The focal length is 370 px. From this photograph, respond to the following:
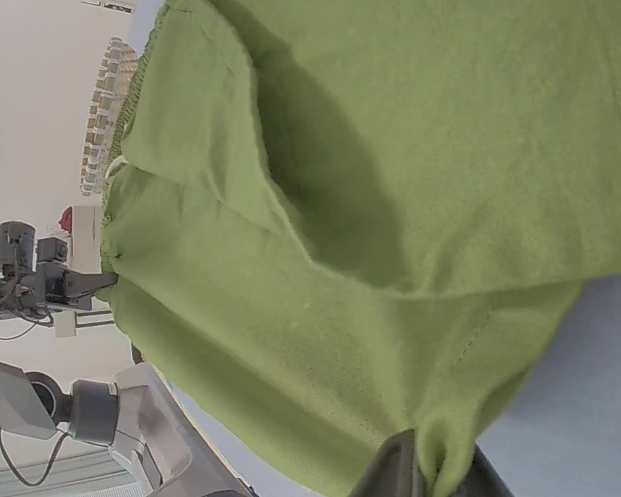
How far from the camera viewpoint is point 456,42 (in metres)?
0.087

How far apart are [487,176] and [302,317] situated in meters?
0.096

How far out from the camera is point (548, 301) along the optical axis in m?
0.074

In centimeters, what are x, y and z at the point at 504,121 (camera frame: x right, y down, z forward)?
(4.6, -3.2, 7.8)

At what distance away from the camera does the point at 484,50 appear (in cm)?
8.1

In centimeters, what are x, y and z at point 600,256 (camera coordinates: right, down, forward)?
(6.0, 0.2, 6.1)

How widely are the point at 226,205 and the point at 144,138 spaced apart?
11.3 centimetres

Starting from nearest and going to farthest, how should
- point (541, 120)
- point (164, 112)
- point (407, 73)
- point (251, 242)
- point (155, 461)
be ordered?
1. point (541, 120)
2. point (407, 73)
3. point (251, 242)
4. point (164, 112)
5. point (155, 461)

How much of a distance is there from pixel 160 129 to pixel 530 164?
0.778 feet

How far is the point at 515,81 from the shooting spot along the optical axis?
0.075 metres

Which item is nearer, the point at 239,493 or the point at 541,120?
the point at 541,120

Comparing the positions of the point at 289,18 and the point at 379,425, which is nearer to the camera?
the point at 379,425

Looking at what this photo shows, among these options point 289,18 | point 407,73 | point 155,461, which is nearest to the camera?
point 407,73

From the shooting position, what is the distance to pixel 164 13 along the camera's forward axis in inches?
9.33

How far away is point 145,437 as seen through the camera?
431 millimetres

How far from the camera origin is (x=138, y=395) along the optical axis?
47.9 centimetres

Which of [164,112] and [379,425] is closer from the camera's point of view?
[379,425]

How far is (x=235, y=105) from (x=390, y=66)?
3.52 inches

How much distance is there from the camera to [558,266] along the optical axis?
0.224 feet

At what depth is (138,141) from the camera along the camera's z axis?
26.5 cm

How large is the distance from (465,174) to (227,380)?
6.26 inches

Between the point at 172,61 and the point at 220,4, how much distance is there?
0.183 ft

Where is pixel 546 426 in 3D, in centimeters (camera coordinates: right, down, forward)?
(5.6, 4.5, 7.2)
